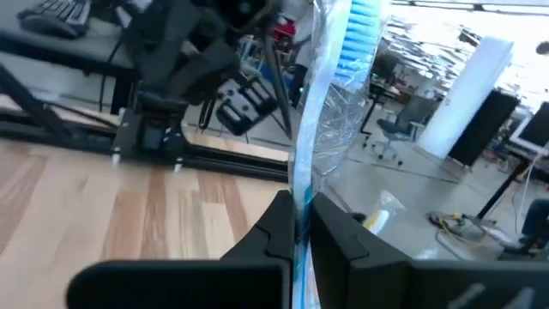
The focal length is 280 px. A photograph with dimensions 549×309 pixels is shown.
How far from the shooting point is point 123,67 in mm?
787

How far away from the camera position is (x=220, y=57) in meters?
0.21

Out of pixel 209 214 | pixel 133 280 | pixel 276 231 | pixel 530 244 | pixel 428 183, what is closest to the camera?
pixel 133 280

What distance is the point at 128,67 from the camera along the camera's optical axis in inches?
31.33

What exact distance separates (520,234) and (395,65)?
2.98 m

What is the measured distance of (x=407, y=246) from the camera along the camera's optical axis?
2.40 metres

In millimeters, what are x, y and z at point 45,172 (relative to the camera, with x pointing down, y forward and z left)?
(26, 406, 337)

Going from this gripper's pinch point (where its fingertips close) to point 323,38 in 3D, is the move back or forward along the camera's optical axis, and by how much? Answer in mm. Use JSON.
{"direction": "back", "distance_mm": 19}

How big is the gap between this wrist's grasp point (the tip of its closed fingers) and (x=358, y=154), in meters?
4.32

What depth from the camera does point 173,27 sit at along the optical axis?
0.19m

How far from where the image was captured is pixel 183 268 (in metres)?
0.04

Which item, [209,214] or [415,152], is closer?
[209,214]

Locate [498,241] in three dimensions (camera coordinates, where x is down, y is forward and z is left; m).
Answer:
(0.932, 2.981, -2.423)

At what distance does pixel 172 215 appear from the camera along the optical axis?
0.43 meters

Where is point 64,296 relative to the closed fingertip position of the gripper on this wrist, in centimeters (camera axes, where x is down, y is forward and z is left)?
(12.2, 16.5, 21.9)

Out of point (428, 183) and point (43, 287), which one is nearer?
point (43, 287)

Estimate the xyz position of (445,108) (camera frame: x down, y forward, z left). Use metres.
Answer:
(-0.863, 5.106, -3.157)

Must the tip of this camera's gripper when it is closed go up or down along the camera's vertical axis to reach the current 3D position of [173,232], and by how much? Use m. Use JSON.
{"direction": "down", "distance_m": 0.092}

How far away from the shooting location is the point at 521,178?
285.0 centimetres

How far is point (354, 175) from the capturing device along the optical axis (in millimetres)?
3399

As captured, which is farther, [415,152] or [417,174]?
[415,152]

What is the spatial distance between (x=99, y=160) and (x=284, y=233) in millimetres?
509

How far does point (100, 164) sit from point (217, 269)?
1.704ft

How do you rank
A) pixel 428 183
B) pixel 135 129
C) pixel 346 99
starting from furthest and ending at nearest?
pixel 428 183 → pixel 135 129 → pixel 346 99

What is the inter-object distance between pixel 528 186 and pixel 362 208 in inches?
79.28

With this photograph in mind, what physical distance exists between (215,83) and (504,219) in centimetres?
423.1

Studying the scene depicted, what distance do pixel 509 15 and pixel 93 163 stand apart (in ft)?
19.81
